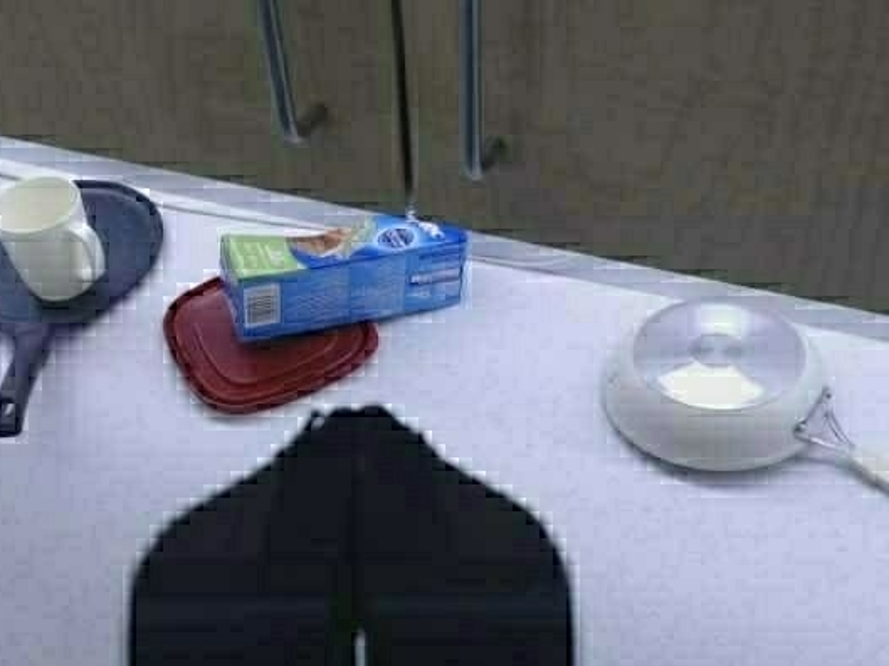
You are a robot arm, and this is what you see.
Give me the longest visible dimension of the blue box located at column 382, row 268. Reply in plain English.
End to end, the blue box located at column 382, row 268 spans about 7.1 inches.

Does the blue box located at column 382, row 268 measure wider than 1 inch across? (Y/N)
Y.

Need depth of the red lid located at column 237, row 377 from the camera. Reply in plain English.
From the viewpoint of this photo, the red lid located at column 237, row 377 is 31.7 inches away.

In this picture, how far from the camera is the blue box located at column 382, row 268? Reply in plain English.
Looking through the camera, the blue box located at column 382, row 268 is about 31.4 inches away.

